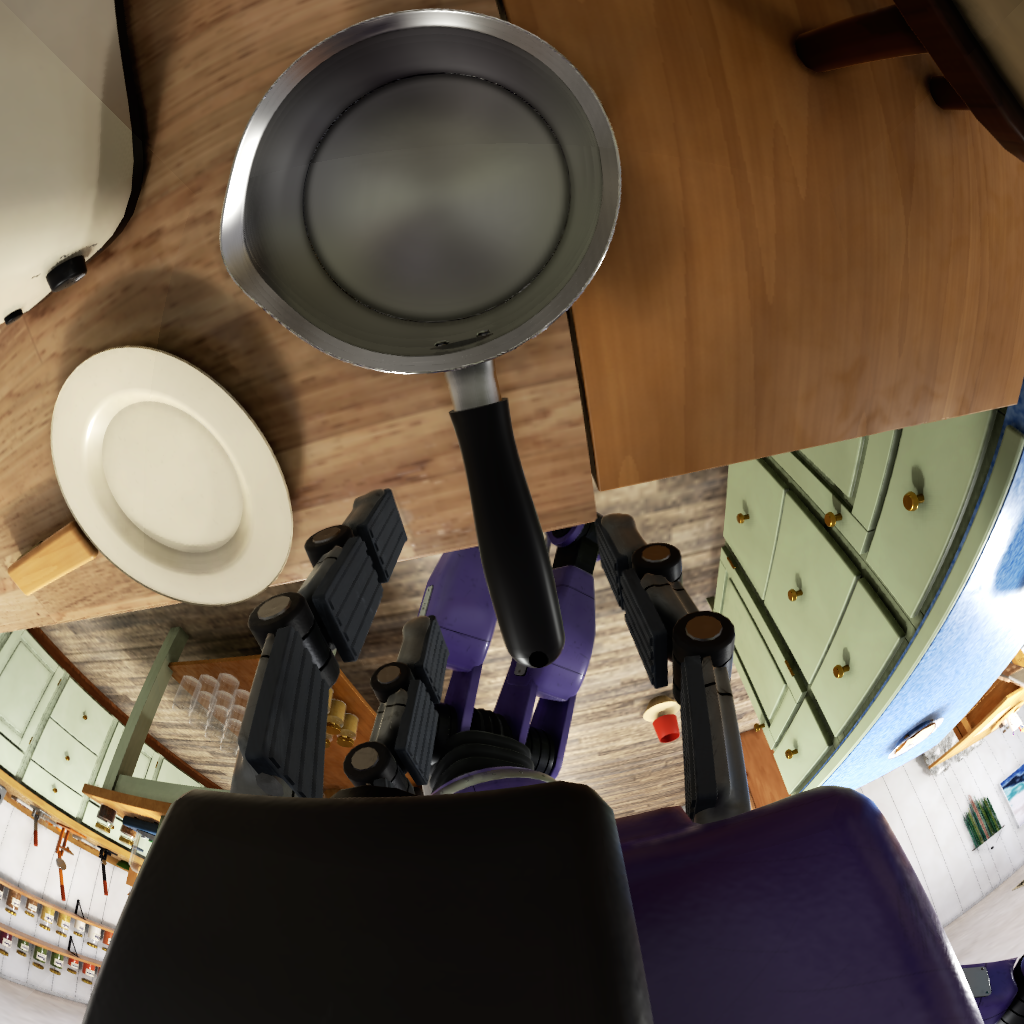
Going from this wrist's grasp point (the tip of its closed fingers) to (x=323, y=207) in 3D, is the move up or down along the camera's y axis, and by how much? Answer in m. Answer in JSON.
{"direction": "up", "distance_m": 0.169}

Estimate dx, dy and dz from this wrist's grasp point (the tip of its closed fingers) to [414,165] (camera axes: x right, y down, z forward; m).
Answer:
(-0.044, -0.184, 0.018)

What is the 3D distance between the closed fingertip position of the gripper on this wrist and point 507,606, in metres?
0.06

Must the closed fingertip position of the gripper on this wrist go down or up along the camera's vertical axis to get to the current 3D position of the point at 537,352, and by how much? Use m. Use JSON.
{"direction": "up", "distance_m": 0.109}

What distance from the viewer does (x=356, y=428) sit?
252mm

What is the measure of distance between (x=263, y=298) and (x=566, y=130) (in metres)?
0.14

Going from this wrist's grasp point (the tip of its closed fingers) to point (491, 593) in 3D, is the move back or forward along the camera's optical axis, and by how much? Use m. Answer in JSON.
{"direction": "forward", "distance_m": 0.062}

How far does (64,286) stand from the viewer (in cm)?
14.2

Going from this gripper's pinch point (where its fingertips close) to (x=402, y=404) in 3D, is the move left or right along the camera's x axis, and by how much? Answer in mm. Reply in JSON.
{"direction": "left", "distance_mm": 59}

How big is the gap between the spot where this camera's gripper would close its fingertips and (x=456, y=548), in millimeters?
159

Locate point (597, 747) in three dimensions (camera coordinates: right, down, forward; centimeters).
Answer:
(48.6, 133.9, 241.1)

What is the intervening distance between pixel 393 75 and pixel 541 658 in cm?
29.0

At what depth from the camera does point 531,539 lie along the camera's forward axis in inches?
7.95

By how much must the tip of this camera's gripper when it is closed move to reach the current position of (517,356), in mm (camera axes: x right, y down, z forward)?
(4, -106, 83)

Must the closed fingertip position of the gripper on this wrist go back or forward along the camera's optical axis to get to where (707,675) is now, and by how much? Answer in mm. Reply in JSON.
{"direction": "back", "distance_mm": 65}

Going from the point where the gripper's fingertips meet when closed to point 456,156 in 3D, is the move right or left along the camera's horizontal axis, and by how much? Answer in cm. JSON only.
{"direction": "left", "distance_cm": 2.5}

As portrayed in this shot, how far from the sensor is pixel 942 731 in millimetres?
855

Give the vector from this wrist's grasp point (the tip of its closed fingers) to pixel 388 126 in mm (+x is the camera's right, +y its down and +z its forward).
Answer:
(-55, -200, 5)

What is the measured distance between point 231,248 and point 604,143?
5.41 inches

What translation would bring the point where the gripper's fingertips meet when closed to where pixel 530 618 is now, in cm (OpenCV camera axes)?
(0.9, 2.4, 6.1)
